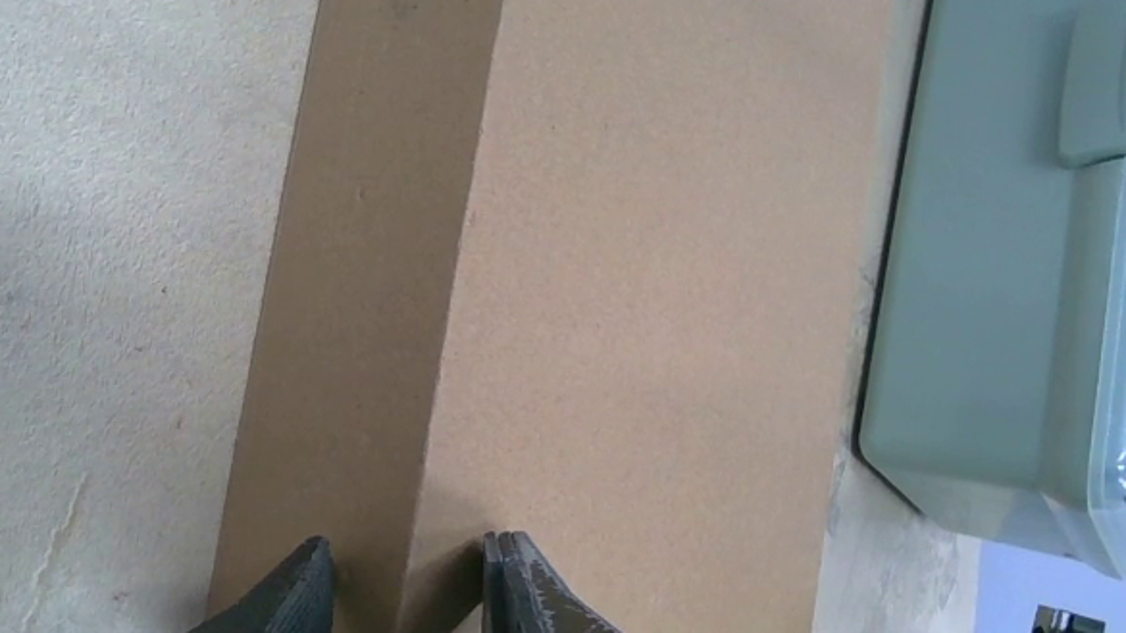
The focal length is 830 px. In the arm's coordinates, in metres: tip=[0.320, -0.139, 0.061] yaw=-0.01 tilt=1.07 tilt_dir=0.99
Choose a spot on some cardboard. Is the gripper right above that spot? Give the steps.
Cardboard: at (549, 354)
Where the gripper would land: (418, 544)
Error right in the picture ≈ 0.026 m
Error up in the picture ≈ 0.034 m
Picture right, in the arm's axes = (cos(yaw), sin(yaw)) = (cos(-0.01), sin(-0.01)) = (1.000, -0.010)
Picture up, in the arm's axes = (-sin(yaw), cos(yaw)) = (0.010, 1.000)
Move = error right × picture right + error up × picture up = 0.026 × (1.000, -0.010) + 0.034 × (0.010, 1.000) = (0.026, 0.034) m
New position = tip + move = (0.320, -0.139) + (0.026, 0.034) = (0.346, -0.105) m
Distance to move = √(0.026² + 0.034²) = 0.043 m
Lined up (within 0.02 m)? 0.043 ≥ 0.02, so no
